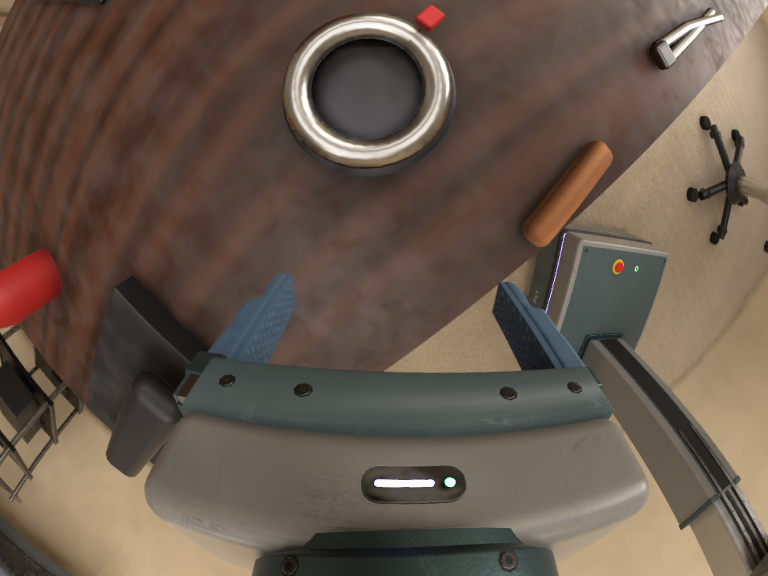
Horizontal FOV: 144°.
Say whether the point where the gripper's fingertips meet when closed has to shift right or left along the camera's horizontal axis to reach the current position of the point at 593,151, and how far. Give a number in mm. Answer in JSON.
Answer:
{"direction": "right", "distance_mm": 145}

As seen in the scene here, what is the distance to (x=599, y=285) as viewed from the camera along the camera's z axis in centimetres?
75.7

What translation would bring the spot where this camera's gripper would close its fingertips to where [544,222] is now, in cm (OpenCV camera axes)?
(10.6, -4.9, 2.7)

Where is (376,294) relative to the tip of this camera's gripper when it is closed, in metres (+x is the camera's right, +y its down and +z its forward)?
(-0.012, 0.002, 0.074)

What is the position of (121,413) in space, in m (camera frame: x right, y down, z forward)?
(-0.259, 0.124, 0.205)

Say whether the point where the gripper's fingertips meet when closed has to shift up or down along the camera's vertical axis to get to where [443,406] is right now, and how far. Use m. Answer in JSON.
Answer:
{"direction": "down", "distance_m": 0.024}

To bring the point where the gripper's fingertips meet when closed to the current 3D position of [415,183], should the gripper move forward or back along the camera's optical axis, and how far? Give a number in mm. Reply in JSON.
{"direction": "forward", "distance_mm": 39}

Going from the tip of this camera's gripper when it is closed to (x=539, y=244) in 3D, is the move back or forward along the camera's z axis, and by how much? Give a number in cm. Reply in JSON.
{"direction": "forward", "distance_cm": 3.6}

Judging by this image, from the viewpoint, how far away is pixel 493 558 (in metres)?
0.03

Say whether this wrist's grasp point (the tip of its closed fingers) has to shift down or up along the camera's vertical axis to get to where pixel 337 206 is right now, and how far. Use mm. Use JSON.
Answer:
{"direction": "up", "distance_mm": 61}

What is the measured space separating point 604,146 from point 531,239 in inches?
3.70

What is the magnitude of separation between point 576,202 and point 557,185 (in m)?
0.02

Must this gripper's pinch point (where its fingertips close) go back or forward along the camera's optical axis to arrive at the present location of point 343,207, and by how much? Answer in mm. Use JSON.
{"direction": "forward", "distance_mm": 46}

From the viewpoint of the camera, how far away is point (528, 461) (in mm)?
50

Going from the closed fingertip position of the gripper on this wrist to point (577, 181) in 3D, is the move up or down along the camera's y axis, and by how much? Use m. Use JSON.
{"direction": "up", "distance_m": 0.078}

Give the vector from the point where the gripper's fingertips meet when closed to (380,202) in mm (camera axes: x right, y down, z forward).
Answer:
(-9, -63, 45)

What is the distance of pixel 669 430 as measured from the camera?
0.44 meters

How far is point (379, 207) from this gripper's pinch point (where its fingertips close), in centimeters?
7.6

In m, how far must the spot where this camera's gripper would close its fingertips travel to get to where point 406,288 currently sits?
0.07

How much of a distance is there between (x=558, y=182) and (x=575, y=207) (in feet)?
0.07
